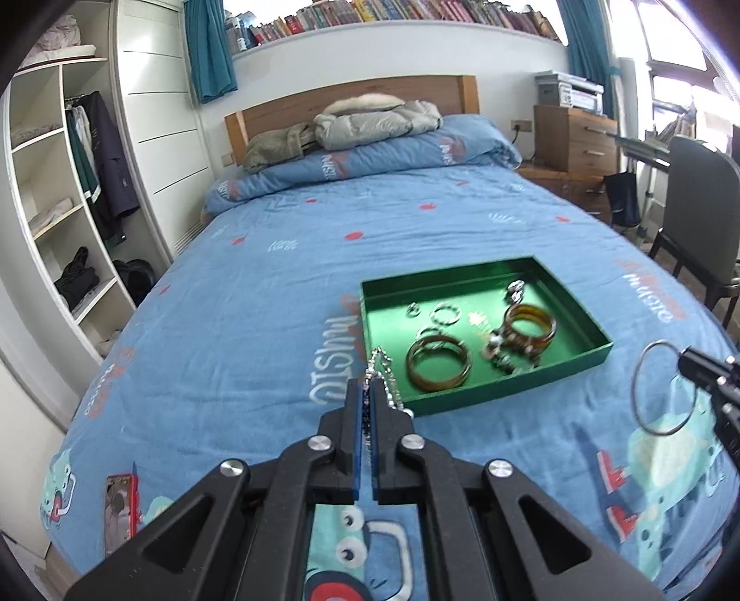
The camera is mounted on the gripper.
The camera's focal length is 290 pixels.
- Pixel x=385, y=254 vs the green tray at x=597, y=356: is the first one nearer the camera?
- no
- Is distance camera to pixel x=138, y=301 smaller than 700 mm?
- no
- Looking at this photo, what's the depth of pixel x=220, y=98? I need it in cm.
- 126.2 cm
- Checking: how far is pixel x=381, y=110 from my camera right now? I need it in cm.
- 113.0 cm
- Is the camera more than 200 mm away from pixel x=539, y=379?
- yes
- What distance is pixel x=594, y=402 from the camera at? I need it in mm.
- 231 mm
